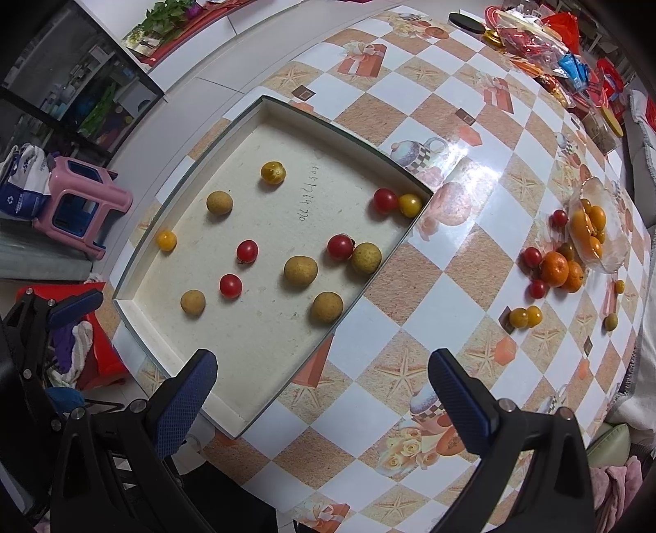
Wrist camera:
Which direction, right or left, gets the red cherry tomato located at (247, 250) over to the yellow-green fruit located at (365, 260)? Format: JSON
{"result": "right"}
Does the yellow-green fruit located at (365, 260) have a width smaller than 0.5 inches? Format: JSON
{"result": false}
